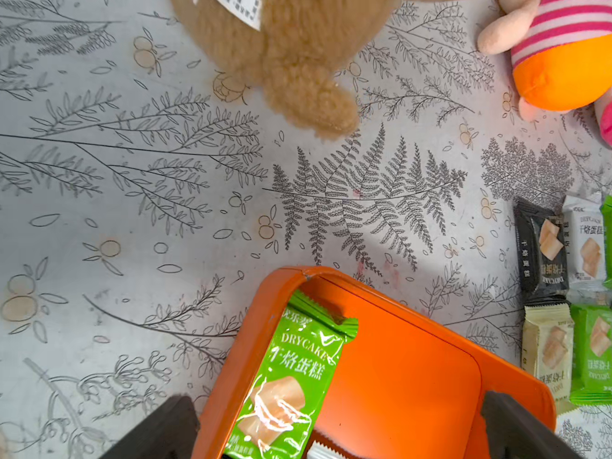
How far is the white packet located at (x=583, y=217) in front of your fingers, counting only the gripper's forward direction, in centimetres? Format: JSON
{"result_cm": 19.6}

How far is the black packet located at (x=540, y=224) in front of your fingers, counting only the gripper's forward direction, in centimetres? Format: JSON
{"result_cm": 17.3}

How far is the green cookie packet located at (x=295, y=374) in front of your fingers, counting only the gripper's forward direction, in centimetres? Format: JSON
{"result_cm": 4.5}

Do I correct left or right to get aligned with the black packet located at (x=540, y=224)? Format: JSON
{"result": "right"}

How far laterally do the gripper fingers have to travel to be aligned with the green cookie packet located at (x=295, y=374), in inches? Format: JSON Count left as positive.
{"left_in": 0.7}

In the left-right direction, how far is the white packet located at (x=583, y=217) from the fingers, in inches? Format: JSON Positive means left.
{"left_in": -9.0}

